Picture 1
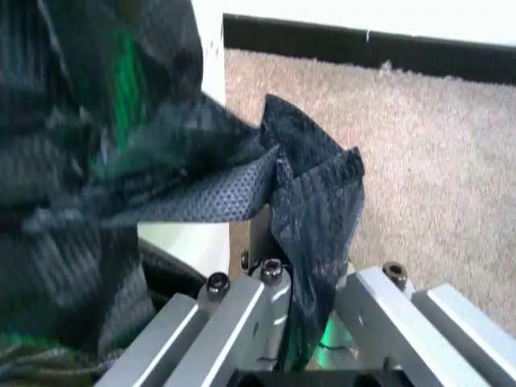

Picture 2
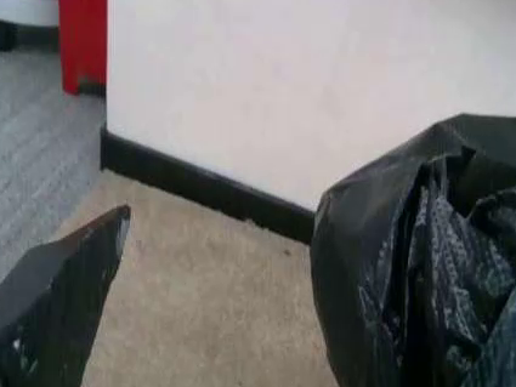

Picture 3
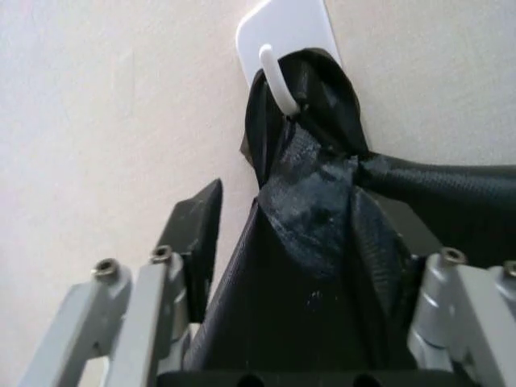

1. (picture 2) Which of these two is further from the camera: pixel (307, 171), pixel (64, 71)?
pixel (64, 71)
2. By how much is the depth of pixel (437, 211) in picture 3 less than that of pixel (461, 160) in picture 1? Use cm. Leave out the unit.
28
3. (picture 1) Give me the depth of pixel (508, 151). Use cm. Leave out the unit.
39
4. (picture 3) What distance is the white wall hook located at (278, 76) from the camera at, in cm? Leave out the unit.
10
